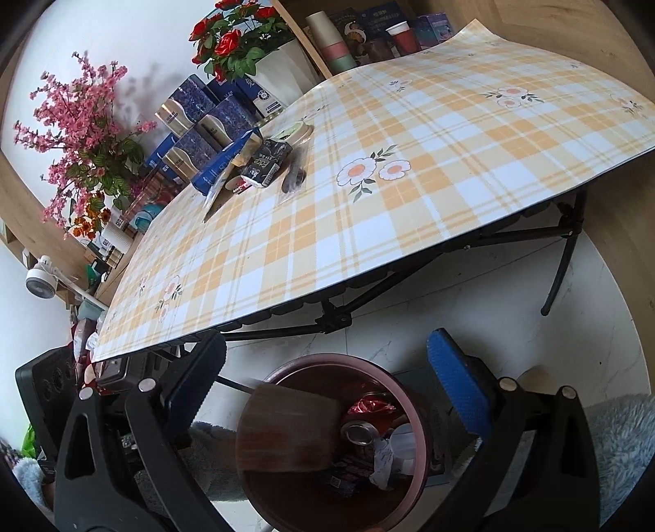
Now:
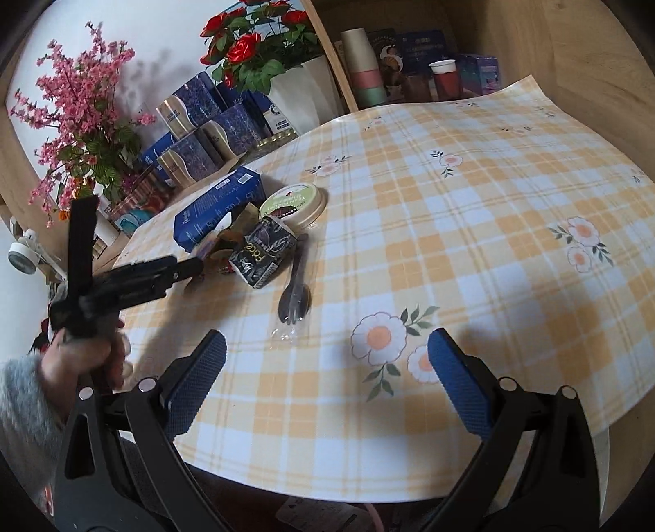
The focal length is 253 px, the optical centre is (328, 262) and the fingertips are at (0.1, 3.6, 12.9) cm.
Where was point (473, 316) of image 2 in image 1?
[423, 141]
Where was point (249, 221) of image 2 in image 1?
[254, 146]
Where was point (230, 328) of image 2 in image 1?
[246, 215]
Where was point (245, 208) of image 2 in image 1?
[250, 138]
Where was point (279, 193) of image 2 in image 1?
[276, 134]
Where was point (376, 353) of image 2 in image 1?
[355, 178]
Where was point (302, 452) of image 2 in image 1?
[305, 257]
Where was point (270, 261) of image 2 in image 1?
[273, 163]
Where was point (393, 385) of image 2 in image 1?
[371, 188]
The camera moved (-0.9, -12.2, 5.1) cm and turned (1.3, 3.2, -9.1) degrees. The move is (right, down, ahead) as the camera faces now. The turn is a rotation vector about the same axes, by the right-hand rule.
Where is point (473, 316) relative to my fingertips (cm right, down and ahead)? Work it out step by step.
In image 1: (423, 141)
Lens distortion: too large to triangulate
Depth ≈ 14.4 cm
Right of the camera ≈ 9.5 cm
Down from the camera ≈ 3.6 cm
From the fingertips = (right, down, depth) - fingertips = (9.5, 3.6, 14.4) - (0.1, 3.6, 12.9) = (9.4, 0.0, 1.5) cm
Between the fingers? no
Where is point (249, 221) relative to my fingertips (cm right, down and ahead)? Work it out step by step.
In image 1: (254, 146)
Lens distortion: too large to triangulate
Depth ≈ 25.3 cm
Right of the camera ≈ -8.2 cm
Down from the camera ≈ -4.3 cm
From the fingertips = (right, down, depth) - fingertips = (-8.2, -4.3, 25.3) - (0.1, 3.6, 12.9) = (-8.3, -7.9, 12.4) cm
Between the fingers? no
